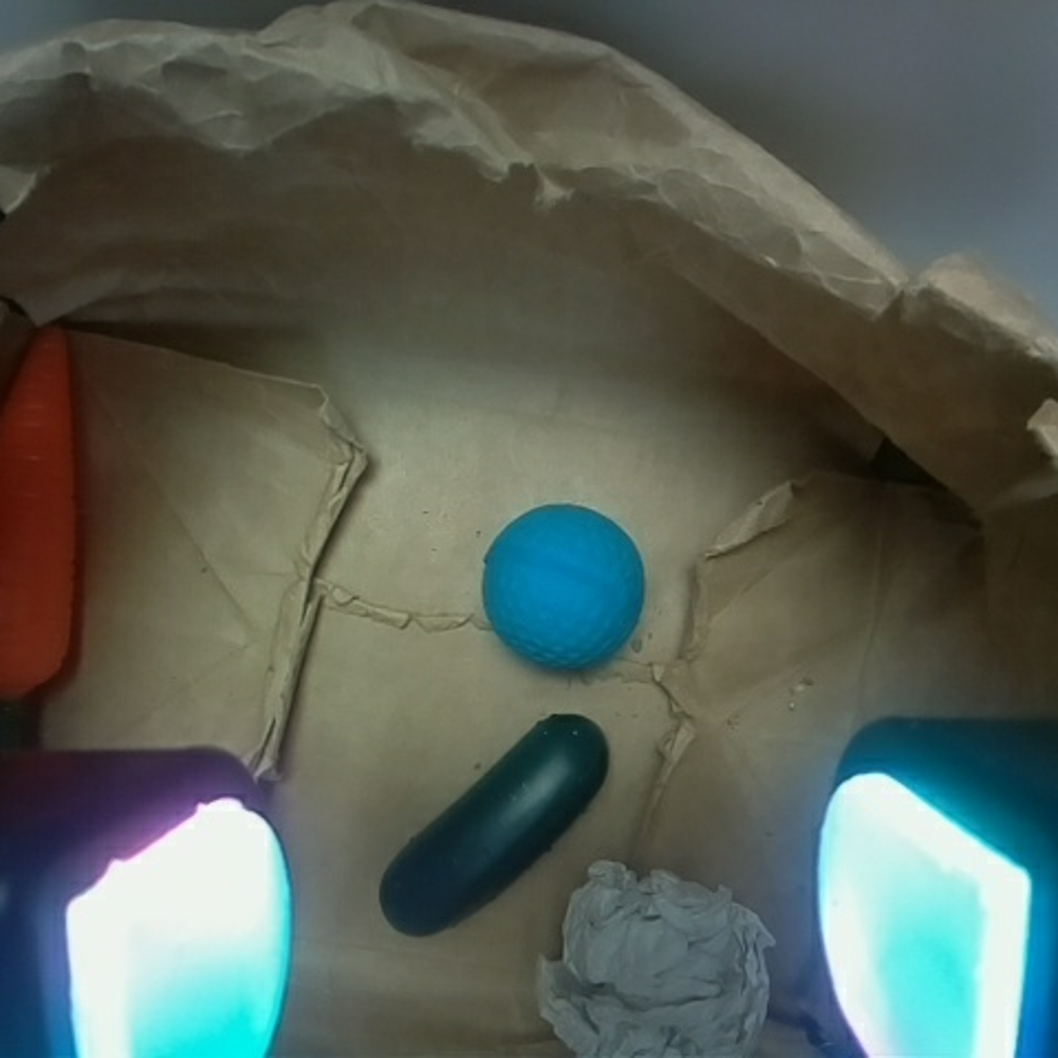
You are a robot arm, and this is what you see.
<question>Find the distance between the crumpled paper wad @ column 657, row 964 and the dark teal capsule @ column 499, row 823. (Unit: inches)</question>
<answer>About 2.0 inches.</answer>
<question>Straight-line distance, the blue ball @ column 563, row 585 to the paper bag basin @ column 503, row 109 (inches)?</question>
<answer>About 3.9 inches.</answer>
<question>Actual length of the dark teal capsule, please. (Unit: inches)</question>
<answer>About 3.0 inches.</answer>
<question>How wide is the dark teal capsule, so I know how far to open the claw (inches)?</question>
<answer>About 1.0 inches.</answer>
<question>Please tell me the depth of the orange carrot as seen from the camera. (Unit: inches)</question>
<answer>About 7.3 inches.</answer>
